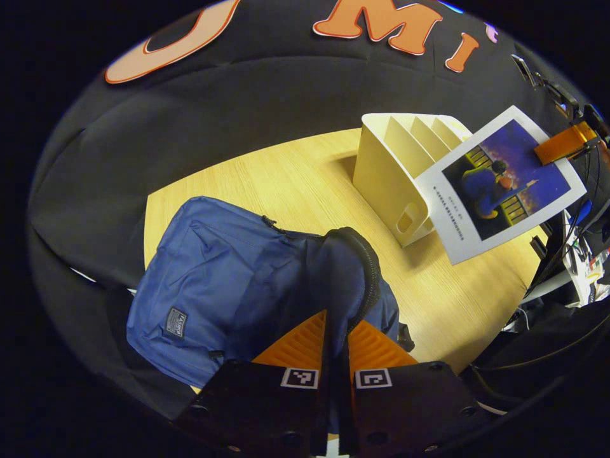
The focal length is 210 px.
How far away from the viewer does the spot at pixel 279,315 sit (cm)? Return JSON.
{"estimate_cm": 26.6}
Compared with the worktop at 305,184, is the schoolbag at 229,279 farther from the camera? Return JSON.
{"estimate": false}
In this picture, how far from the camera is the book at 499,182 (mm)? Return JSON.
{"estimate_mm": 175}
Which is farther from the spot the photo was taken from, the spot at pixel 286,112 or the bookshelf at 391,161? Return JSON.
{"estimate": "spot at pixel 286,112"}
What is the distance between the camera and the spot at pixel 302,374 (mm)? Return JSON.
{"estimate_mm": 64}
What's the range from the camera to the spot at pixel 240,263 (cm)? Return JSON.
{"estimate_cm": 29.5}
